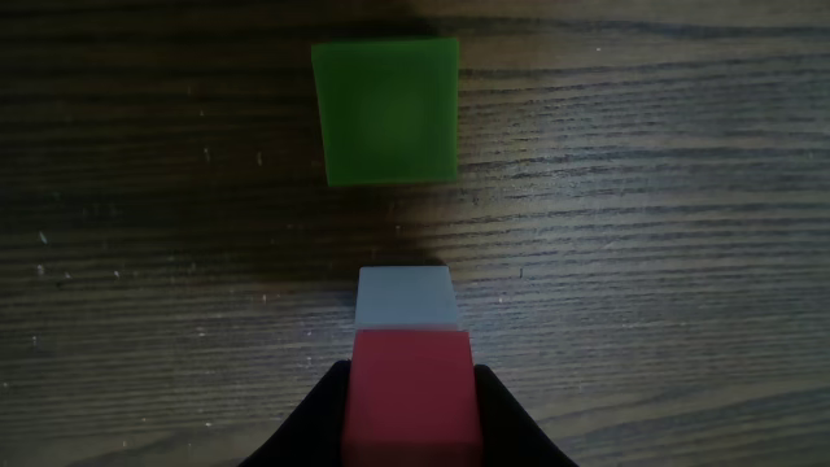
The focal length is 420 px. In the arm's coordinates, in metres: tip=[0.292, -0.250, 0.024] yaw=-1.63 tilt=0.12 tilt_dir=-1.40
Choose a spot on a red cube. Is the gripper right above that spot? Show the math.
Red cube: pixel (411, 374)
Going straight down, the gripper lands at: (400, 301)
Error right in the image ≈ 0.001 m
Error up in the image ≈ 0.012 m, ignoring height (the point only appears below the landing spot because of the viewpoint)
Image right, in the arm's axes = (cos(yaw), sin(yaw)) = (cos(-1.63), sin(-1.63)) = (-0.059, -0.998)
Image up, in the arm's axes = (-sin(yaw), cos(yaw)) = (0.998, -0.059)
Move = error right × image right + error up × image up = 0.001 × (-0.059, -0.998) + 0.012 × (0.998, -0.059) = (0.012, -0.002) m
Goal = tip + move = (0.292, -0.250) + (0.012, -0.002) = (0.304, -0.252) m
Distance to move = √(0.012² + (-0.002)²) = 0.012 m
Lined up (within 0.02 m)? 0.012 < 0.02, so yes
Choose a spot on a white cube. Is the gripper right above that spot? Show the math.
White cube: pixel (407, 296)
Going straight down, the gripper lands at: (400, 301)
Error right in the image ≈ 0.002 m
Error up in the image ≈ 0.012 m
Image right, in the arm's axes = (cos(yaw), sin(yaw)) = (cos(-1.63), sin(-1.63)) = (-0.059, -0.998)
Image up, in the arm's axes = (-sin(yaw), cos(yaw)) = (0.998, -0.059)
Move = error right × image right + error up × image up = 0.002 × (-0.059, -0.998) + 0.012 × (0.998, -0.059) = (0.012, -0.003) m
Goal = tip + move = (0.292, -0.250) + (0.012, -0.003) = (0.304, -0.253) m
Distance to move = √(0.012² + (-0.003)²) = 0.012 m
Lined up (within 0.02 m)? 0.012 < 0.02, so yes
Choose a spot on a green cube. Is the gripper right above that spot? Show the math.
Green cube: pixel (388, 112)
Going straight down, the gripper lands at: (400, 301)
Error right in the image ≈ -0.002 m
Error up in the image ≈ 0.061 m
Image right, in the arm's axes = (cos(yaw), sin(yaw)) = (cos(-1.63), sin(-1.63)) = (-0.059, -0.998)
Image up, in the arm's axes = (-sin(yaw), cos(yaw)) = (0.998, -0.059)
Move = error right × image right + error up × image up = -0.002 × (-0.059, -0.998) + 0.061 × (0.998, -0.059) = (0.061, -0.002) m
Goal = tip + move = (0.292, -0.250) + (0.061, -0.002) = (0.353, -0.252) m
Distance to move = √(0.061² + (-0.002)²) = 0.061 m
Lined up (within 0.02 m)? 0.061 ≥ 0.02, so no
